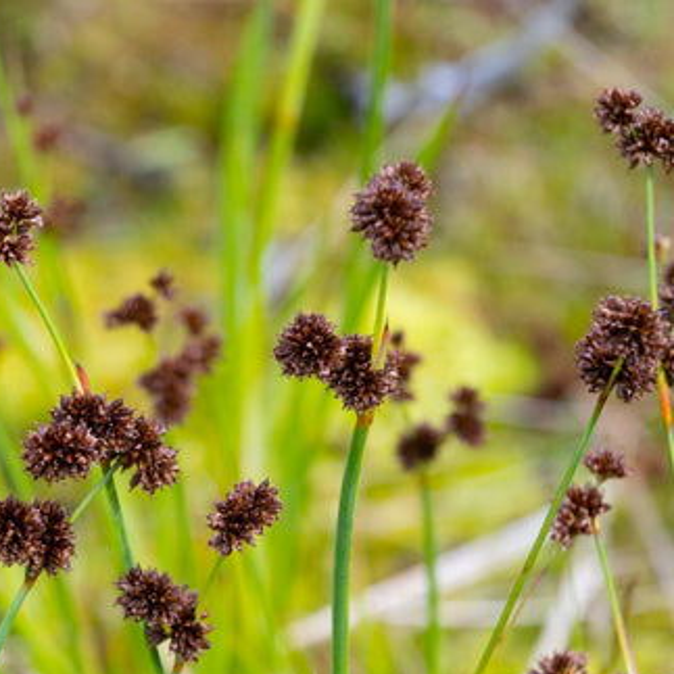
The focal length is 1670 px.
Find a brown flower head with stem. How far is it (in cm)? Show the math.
Position in the image: (395, 211)
Edge pixels: (387, 259), (401, 161)
Size in pixels = √((401 - 387)² + (259 - 161)²) = 99 px
Real size ≈ 1.1 cm
Depth = focal length · real size / size in pixels = 1670 · 1.1 / 99 = 18.6 cm
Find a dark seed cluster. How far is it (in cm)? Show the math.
Position in the image: (334, 362)
Edge pixels: (282, 330), (391, 393)
Size in pixels = √((391 - 282)² + (393 - 330)²) = 126 px
Real size ≈ 1.4 cm
Depth = focal length · real size / size in pixels = 1670 · 1.4 / 126 = 18.6 cm
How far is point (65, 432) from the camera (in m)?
0.181
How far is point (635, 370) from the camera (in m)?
0.182
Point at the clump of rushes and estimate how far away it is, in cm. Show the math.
Position in the image: (622, 347)
Edge pixels: (618, 397), (633, 297)
Size in pixels = √((633 - 618)² + (397 - 297)²) = 101 px
Real size ≈ 1.1 cm
Depth = focal length · real size / size in pixels = 1670 · 1.1 / 101 = 18.2 cm
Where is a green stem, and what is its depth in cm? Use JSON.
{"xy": [510, 608], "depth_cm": 19.7}
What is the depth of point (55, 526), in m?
0.183
